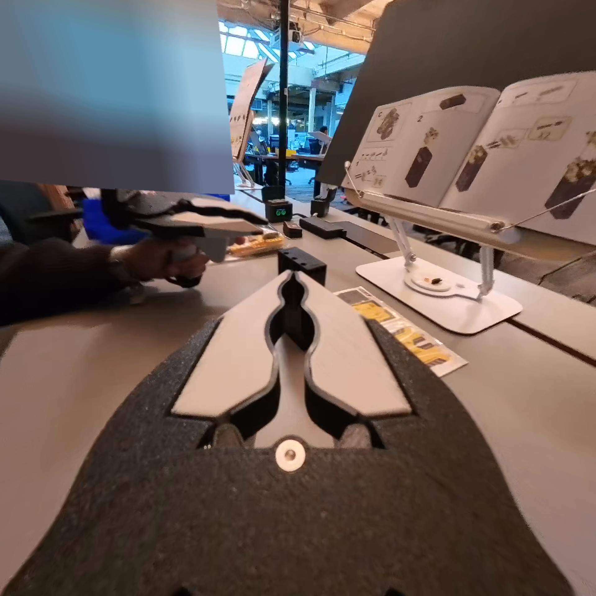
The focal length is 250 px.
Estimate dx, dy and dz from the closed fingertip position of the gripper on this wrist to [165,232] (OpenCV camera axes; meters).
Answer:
(-0.145, -0.058, 0.121)

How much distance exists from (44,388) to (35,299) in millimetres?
151

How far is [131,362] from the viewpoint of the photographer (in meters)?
0.27

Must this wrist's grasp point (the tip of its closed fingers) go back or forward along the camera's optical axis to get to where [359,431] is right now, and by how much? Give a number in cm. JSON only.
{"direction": "back", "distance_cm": 9.3}

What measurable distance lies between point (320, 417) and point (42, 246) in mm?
438

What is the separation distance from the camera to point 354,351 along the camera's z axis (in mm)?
83

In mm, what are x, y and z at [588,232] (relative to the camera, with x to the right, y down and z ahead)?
(239, -54, 205)

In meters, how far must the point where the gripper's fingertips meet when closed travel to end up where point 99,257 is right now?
0.33

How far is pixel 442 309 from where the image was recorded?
368mm

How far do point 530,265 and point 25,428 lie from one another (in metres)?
3.27

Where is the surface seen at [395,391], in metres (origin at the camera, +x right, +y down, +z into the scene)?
(0.027, 0.026, 0.070)

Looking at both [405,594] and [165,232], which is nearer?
[405,594]

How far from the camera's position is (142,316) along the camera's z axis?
33.4cm

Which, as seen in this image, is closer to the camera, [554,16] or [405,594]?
[405,594]

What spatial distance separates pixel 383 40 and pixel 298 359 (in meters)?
0.52

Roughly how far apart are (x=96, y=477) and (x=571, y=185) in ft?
1.14

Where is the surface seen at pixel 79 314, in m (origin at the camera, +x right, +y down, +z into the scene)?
(-0.296, 0.022, 0.338)

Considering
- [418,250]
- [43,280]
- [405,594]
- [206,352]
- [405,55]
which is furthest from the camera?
[418,250]

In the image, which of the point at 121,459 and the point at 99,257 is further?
the point at 99,257

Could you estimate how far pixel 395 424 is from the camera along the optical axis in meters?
0.06

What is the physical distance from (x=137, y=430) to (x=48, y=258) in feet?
1.29

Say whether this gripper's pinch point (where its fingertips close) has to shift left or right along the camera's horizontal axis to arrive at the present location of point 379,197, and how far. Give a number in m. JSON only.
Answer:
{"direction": "right", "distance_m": 0.115}

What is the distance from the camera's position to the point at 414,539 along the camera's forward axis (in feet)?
0.14

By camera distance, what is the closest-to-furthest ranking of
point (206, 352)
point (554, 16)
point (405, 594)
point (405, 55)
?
point (405, 594)
point (206, 352)
point (554, 16)
point (405, 55)

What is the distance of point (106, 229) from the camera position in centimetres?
49.1

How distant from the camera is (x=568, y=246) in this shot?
8.60 inches

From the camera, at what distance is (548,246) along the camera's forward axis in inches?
9.00
